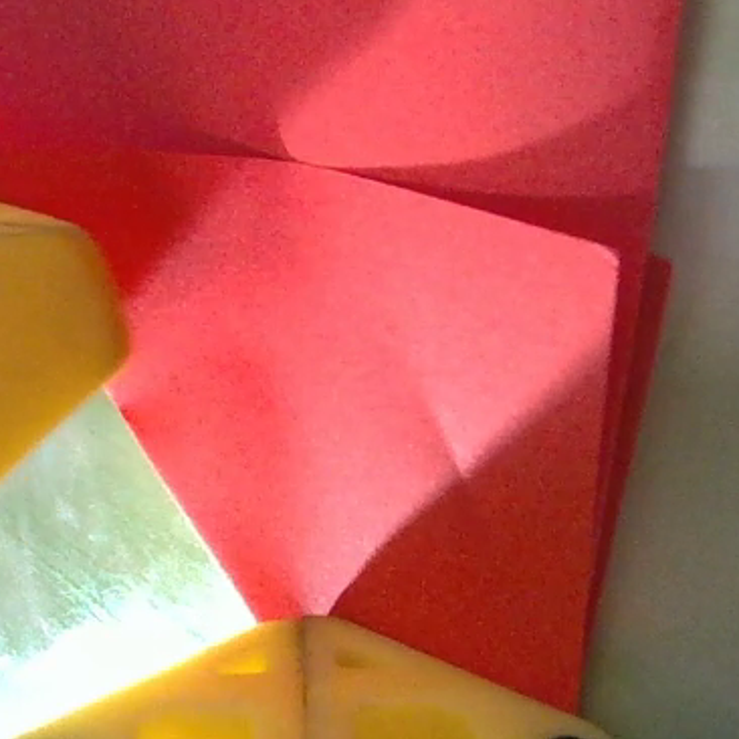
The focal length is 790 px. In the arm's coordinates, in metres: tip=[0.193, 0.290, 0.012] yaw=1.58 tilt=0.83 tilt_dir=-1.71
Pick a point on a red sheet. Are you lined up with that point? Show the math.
Red sheet: at (451, 33)
Spot straight below the gripper: (307, 653)
Error right in the picture ~ 0.018 m
Error up in the picture ~ 0.067 m
Picture right, in the arm's axes = (cos(yaw), sin(yaw)) = (cos(1.58), sin(1.58)) = (-0.009, 1.000)
Picture up, in the arm's axes = (-sin(yaw), cos(yaw)) = (-1.000, -0.009)
Move = error right * picture right + error up * picture up = 0.018 * (-0.009, 1.000) + 0.067 * (-1.000, -0.009) = (-0.067, 0.017) m
Target = tip + move = (0.193, 0.290) + (-0.067, 0.017) = (0.126, 0.307) m
Length of the move = sqrt((-0.067)**2 + 0.017**2) = 0.069 m
Lined up (within 0.02 m)? 0.069 >= 0.02, so no
